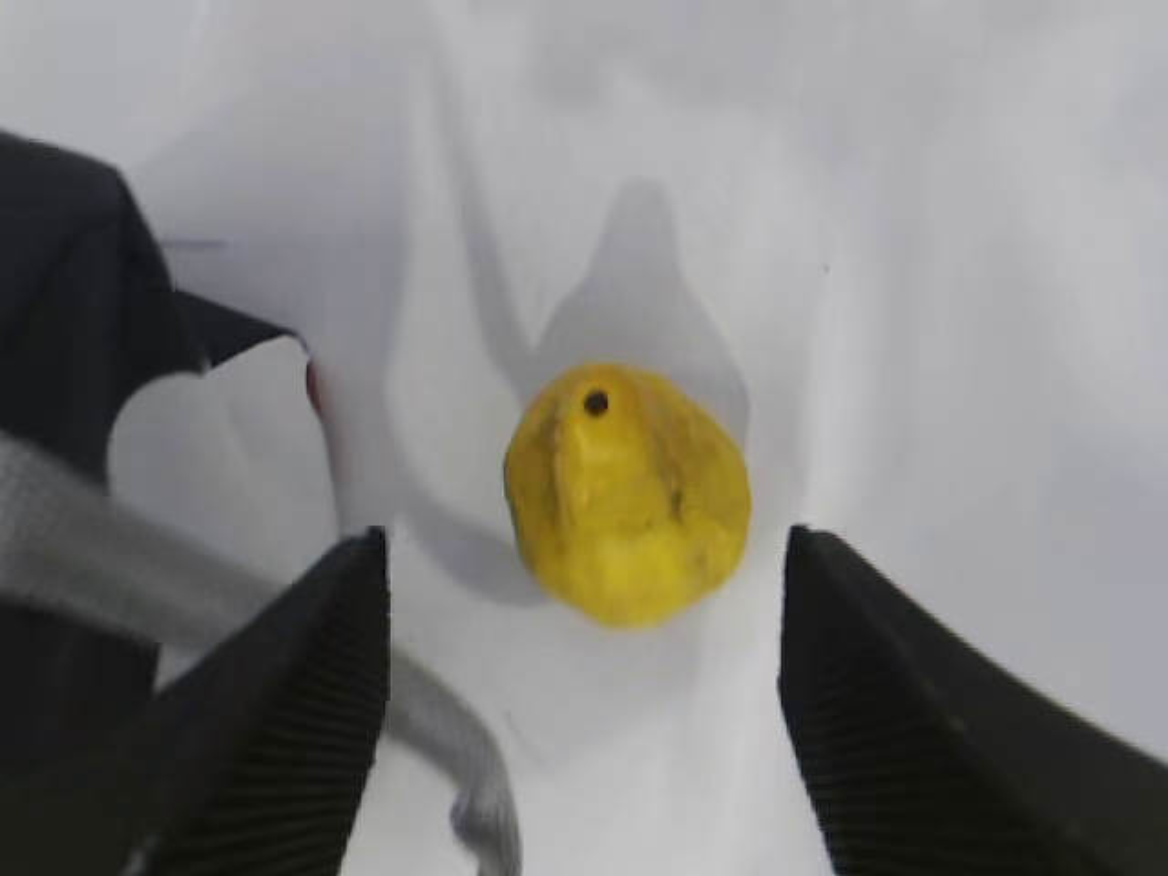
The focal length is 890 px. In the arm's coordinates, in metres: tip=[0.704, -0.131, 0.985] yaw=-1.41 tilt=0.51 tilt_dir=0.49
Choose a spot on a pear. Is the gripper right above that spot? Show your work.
Pear: pixel (625, 490)
Spot straight below the gripper: (642, 528)
Gap right in the picture ≈ -0.003 m
Gap up in the picture ≈ 0.010 m
Picture right, in the arm's axes = (cos(yaw), sin(yaw)) = (cos(-1.41), sin(-1.41)) = (0.160, -0.987)
Picture up, in the arm's axes = (-sin(yaw), cos(yaw)) = (0.987, 0.160)
Move = gap right · picture right + gap up · picture up = -0.003 · (0.160, -0.987) + 0.010 · (0.987, 0.160) = (0.009, 0.005) m
Goal = tip + move = (0.704, -0.131) + (0.009, 0.005) = (0.713, -0.126) m
Length of the move = √(0.009² + 0.005²) = 0.010 m
Lined up (within 0.02 m)? 0.010 < 0.02, so yes
